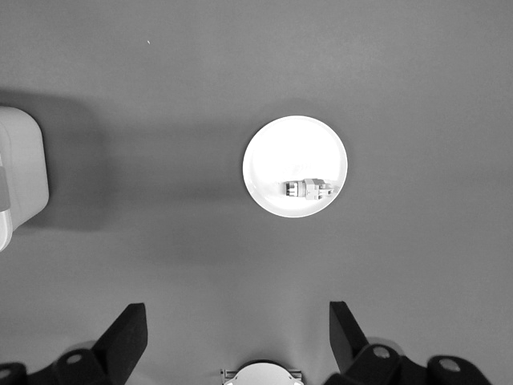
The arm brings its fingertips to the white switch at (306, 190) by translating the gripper 10 cm right, 2 cm up and 38 cm forward.
